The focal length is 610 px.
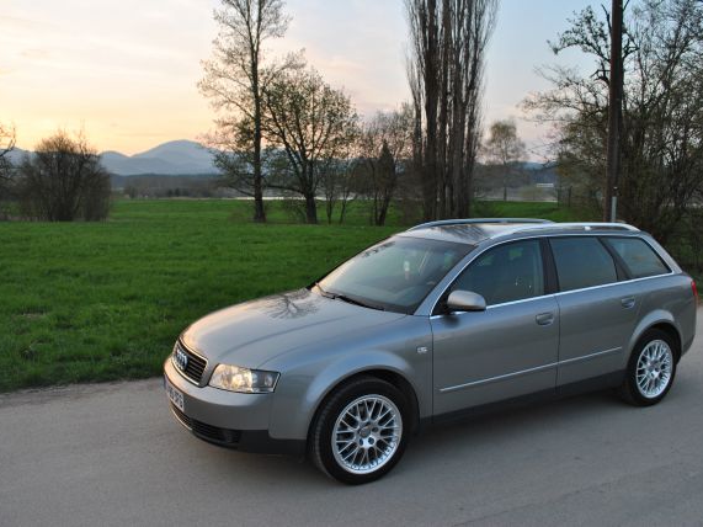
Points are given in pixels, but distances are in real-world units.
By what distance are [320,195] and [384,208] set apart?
450 centimetres

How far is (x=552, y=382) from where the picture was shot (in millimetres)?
4510

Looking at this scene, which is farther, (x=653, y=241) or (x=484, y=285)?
(x=653, y=241)

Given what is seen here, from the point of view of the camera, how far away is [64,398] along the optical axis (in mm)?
5111

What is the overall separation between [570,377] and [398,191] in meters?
33.1

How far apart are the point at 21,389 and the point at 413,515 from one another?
12.5ft

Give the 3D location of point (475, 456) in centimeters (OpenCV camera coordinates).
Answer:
(84, 130, 409)

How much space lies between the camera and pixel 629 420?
188 inches

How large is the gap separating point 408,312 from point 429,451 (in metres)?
0.98

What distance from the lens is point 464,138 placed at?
25.7 metres

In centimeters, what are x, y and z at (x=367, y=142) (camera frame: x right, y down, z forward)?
(100, -759, 3789)

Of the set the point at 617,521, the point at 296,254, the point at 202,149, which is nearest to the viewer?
the point at 617,521

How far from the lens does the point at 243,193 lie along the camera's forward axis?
33.8 meters

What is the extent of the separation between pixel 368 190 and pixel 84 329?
33.4m

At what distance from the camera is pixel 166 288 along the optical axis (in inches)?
369

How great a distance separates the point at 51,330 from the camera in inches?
277

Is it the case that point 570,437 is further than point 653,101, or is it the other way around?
point 653,101

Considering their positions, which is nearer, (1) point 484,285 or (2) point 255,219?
(1) point 484,285

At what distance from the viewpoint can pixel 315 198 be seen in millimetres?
37512

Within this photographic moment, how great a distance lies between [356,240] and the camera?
16.4 meters

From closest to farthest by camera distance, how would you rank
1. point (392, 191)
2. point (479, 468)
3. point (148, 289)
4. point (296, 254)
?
point (479, 468), point (148, 289), point (296, 254), point (392, 191)

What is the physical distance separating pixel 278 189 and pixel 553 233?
3092 cm

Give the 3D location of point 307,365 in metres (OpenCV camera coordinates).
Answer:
(-0.26, 0.59, 3.51)
